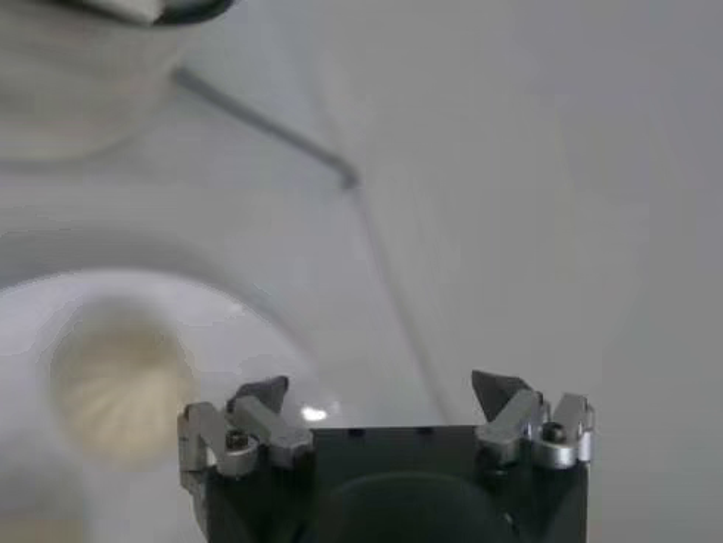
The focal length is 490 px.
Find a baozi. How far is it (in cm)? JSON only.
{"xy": [117, 377], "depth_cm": 29.0}
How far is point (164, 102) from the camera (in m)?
0.44
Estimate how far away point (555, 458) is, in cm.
14.8
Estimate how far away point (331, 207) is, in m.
0.54
